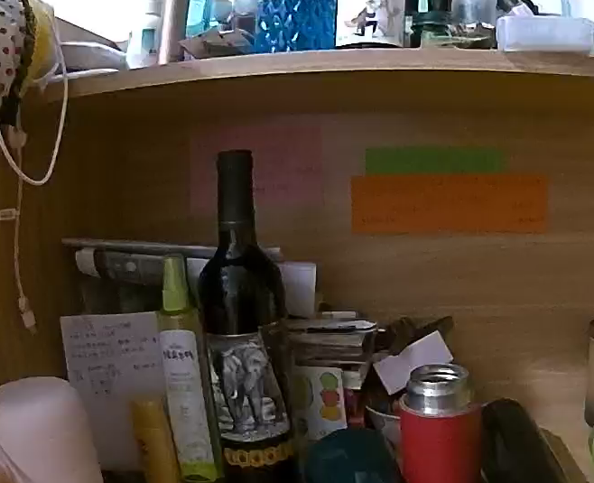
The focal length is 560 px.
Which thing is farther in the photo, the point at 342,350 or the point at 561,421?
the point at 561,421

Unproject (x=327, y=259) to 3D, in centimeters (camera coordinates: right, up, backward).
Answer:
(3.3, -1.9, -59.7)

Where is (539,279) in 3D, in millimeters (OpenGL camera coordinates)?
(260, -37, -556)

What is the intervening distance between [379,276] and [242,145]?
0.207 m

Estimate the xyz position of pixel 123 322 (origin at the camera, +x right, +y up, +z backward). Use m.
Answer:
(-0.154, -0.064, -0.465)

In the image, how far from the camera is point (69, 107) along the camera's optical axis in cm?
42.6

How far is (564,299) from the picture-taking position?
552mm

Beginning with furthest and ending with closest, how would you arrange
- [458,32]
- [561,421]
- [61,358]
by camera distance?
[561,421] → [61,358] → [458,32]

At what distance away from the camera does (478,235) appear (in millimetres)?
565

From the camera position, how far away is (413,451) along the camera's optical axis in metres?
0.370

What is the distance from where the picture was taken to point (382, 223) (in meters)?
0.582

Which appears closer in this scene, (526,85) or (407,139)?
(526,85)

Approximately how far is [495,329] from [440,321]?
8.3cm

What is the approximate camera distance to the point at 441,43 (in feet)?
1.205

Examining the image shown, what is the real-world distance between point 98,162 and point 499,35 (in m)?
0.404

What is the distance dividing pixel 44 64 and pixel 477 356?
0.514m

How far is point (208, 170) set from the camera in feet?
1.997

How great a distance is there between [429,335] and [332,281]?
13.0cm

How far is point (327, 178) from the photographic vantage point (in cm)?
58.8

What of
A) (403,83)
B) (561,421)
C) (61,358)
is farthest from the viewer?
(561,421)

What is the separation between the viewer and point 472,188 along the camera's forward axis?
0.561 metres

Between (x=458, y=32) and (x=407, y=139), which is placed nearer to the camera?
(x=458, y=32)

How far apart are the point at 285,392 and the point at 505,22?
315 millimetres
